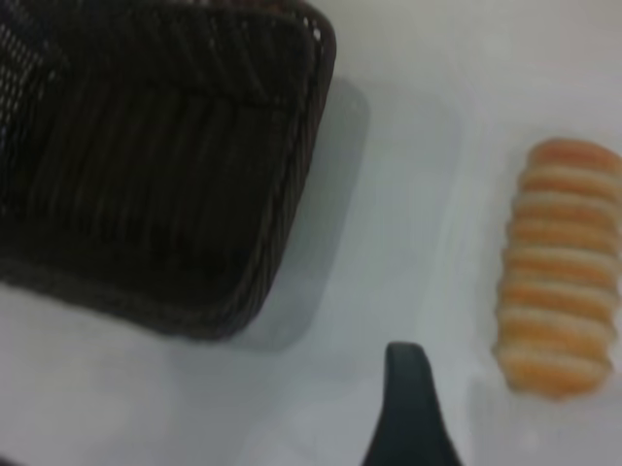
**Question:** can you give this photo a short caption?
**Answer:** bread beside an empty dark basket

**Question:** Find the distance between the basket seen at x=164, y=175 and the camera.
**Answer:** Roughly 44.2 centimeters.

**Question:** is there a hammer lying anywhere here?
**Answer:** no, there's no hammer in view.

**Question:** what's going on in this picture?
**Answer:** a dark, empty woven-looking basket and a golden-brown ridged loaf of bread sit on a white surface, with a dark gripper finger poking in at the bottom.

